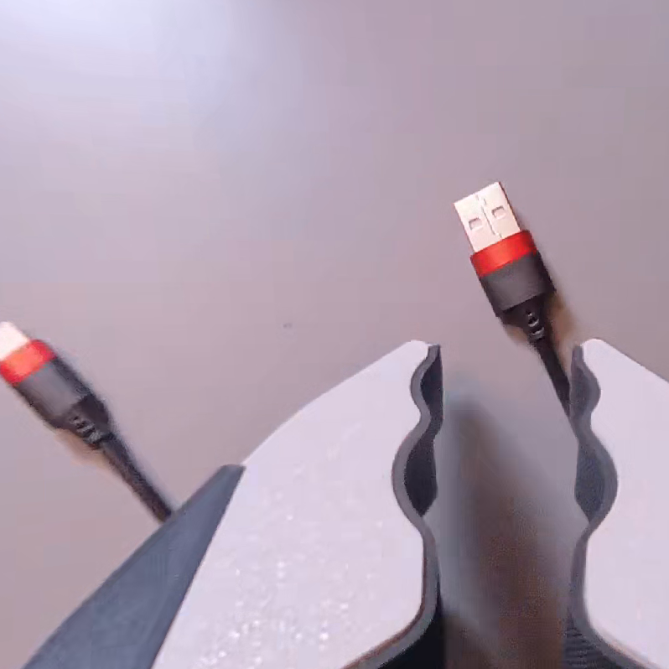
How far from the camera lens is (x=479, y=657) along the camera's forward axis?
138 millimetres

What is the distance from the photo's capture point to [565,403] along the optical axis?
5.72 inches

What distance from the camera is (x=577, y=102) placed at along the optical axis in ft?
0.526

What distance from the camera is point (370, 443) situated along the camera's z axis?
0.099 m

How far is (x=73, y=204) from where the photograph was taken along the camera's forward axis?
0.578 feet

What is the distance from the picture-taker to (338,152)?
6.63 inches

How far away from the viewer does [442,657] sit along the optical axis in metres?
0.077
